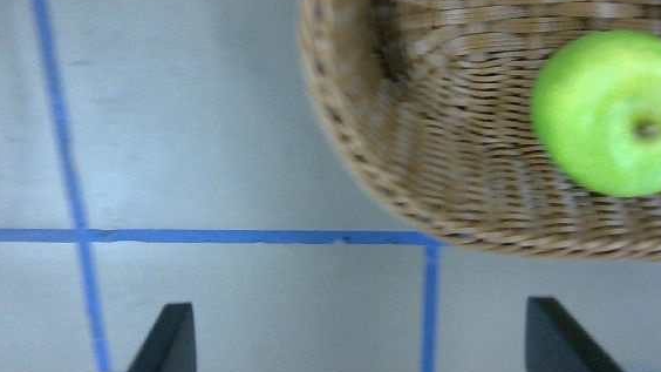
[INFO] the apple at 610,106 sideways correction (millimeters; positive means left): -132
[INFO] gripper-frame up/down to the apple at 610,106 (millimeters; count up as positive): 50
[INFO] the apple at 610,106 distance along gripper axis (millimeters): 113
